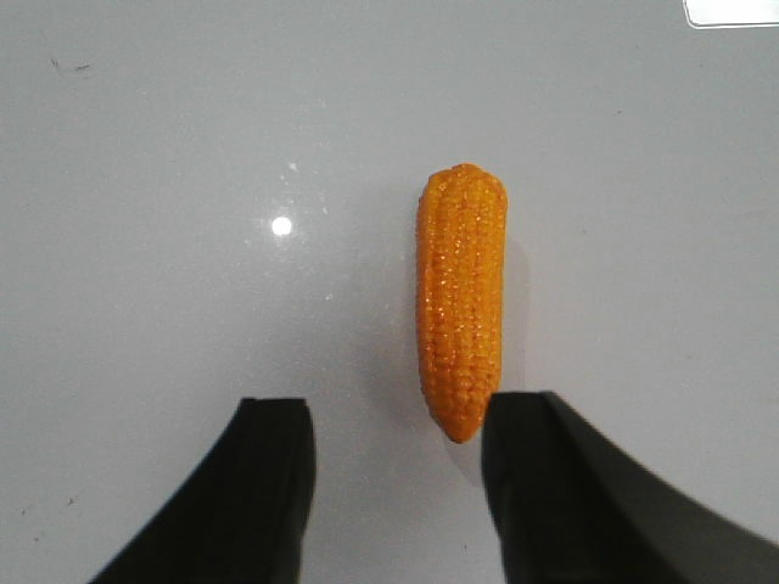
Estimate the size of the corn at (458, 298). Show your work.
Physical size ≈ 13.3 cm
Endpoints: (453, 440), (463, 164)
Size in the image = √((463 - 453)² + (440 - 164)²) = 276 px
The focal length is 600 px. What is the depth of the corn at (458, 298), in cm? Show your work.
Depth = focal length · physical size / size in the image = 600 · 13.3 / 276 = 28.9 cm
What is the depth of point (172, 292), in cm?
33.0
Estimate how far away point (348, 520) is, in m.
0.276
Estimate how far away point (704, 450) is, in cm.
27.6
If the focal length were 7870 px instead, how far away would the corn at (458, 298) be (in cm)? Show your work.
Depth = focal length · physical size / size in the image = 7870 · 13.3 / 276 = 379.2 cm
